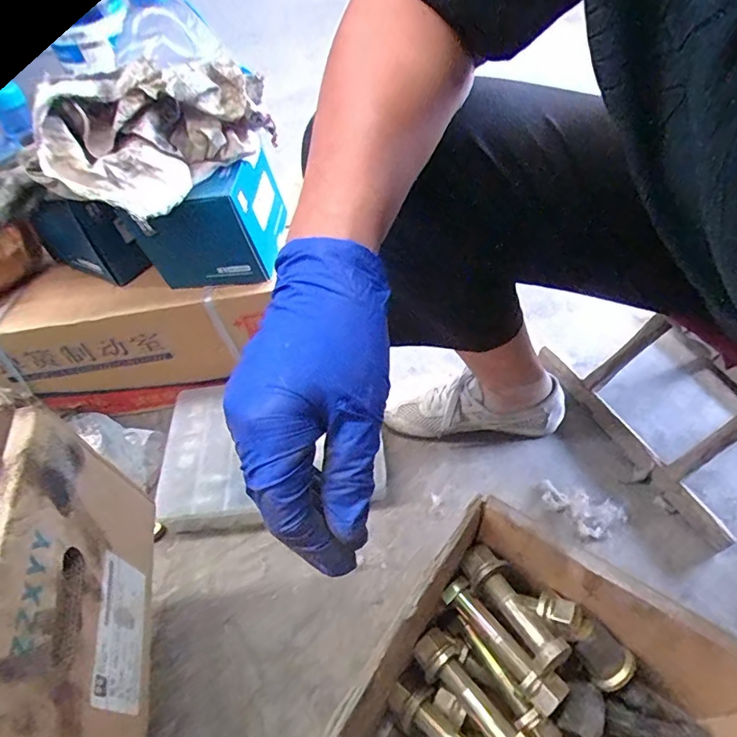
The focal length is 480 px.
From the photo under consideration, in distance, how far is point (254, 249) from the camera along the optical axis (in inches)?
23.20

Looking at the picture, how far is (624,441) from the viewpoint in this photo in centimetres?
64.6

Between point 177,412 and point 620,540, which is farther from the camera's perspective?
point 177,412

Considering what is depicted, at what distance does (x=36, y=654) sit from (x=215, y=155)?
46.4 centimetres

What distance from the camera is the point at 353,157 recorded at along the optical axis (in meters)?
0.250

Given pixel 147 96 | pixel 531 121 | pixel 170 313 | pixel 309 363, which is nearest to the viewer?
pixel 309 363

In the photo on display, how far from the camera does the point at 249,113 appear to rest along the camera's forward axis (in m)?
0.511

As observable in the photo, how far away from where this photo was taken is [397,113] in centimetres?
26.9

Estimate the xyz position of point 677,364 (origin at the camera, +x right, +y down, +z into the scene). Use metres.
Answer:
(0.479, -0.007, 0.748)

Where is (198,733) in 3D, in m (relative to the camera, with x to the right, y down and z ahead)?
(-0.177, 0.380, 0.502)

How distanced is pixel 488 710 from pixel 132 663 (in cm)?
29.8

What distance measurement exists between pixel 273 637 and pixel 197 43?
33.53 inches

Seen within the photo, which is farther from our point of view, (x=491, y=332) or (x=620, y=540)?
(x=620, y=540)

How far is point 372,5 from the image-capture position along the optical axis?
0.297m

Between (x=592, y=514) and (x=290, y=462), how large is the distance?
1.684 ft

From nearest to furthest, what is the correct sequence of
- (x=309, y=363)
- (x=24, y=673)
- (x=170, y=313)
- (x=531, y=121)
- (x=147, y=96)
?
(x=309, y=363), (x=24, y=673), (x=531, y=121), (x=147, y=96), (x=170, y=313)

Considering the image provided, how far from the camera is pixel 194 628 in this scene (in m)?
0.564

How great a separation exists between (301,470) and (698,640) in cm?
37.3

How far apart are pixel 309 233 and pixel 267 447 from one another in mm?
105

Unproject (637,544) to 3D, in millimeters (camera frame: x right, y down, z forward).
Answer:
(323, 212, 580)

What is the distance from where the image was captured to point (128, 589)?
0.367 m

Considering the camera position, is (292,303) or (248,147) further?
(248,147)

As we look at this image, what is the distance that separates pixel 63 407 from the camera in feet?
2.390
